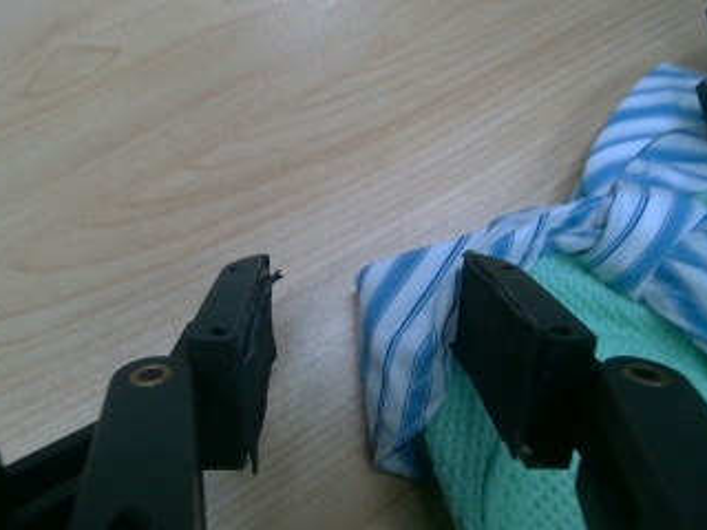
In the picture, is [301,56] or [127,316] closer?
[127,316]

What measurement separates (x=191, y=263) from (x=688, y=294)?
0.121m

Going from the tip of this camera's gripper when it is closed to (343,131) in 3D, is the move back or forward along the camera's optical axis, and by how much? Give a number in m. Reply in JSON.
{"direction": "forward", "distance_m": 0.029}

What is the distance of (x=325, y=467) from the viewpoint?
111 mm

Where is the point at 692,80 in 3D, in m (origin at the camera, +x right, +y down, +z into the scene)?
(0.096, -0.052, 0.143)

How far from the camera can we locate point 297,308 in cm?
12.3

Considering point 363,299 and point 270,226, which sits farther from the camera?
point 270,226

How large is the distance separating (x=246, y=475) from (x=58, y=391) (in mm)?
50

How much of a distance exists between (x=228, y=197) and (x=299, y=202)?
20mm

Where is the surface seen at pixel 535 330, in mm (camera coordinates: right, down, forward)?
(26, 9, 71)

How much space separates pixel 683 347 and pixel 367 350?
7.4 cm

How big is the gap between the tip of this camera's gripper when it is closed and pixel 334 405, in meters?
0.027

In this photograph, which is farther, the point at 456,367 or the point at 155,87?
the point at 155,87

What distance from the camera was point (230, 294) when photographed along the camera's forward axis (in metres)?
0.082

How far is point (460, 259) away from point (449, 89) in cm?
7.5

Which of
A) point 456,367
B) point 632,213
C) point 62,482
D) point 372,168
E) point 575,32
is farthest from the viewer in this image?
point 575,32

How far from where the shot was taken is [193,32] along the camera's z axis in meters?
0.151

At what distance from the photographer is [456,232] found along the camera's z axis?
13.4cm

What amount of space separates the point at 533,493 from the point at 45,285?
0.122 metres

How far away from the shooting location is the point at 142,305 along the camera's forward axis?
4.72 inches

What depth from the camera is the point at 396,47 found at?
155 mm

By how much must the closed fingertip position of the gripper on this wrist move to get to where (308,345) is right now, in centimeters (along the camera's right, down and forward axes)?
(-1.2, 1.3, 0.6)

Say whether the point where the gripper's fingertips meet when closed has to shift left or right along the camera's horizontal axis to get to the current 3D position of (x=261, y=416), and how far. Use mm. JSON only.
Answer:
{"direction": "left", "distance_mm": 18}

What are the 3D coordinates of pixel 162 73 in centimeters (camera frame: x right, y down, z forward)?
(-6.0, -5.9, 14.4)

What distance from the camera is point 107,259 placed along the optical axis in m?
0.123

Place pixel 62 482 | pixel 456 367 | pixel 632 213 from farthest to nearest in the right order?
pixel 632 213 → pixel 456 367 → pixel 62 482

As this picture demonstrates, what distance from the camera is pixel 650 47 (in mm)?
163
